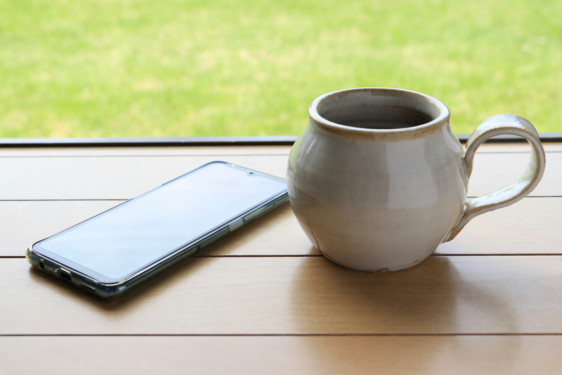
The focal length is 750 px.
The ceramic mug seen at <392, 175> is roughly 10.4 cm across.
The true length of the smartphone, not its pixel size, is 16.7 cm.
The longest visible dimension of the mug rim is 7.9 cm.
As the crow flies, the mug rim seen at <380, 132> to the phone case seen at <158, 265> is 15.6 cm.
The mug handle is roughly 4.8 cm across.
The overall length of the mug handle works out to 8.5 cm.
